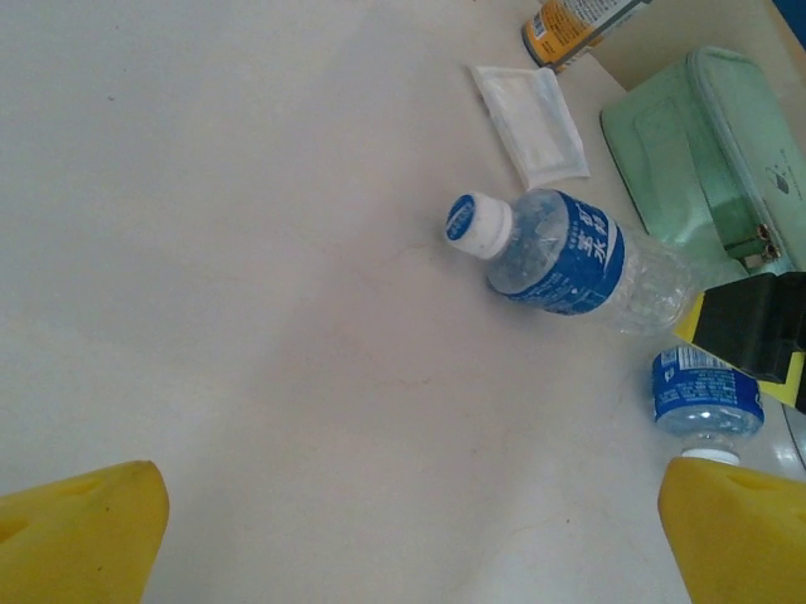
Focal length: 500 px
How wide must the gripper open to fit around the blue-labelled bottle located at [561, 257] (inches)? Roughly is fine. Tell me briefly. 2 inches wide.
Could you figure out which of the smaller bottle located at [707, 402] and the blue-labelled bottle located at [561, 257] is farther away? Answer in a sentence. I think the smaller bottle.
